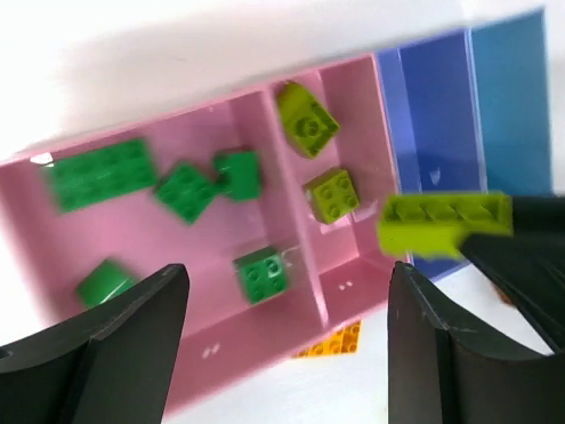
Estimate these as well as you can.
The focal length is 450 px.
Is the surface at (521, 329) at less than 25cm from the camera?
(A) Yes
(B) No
B

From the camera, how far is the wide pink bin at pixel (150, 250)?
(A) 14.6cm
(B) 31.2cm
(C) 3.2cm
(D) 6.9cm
B

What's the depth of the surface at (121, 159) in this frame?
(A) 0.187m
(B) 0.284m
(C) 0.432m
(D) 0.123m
B

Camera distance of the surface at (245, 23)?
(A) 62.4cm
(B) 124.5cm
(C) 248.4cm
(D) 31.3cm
D

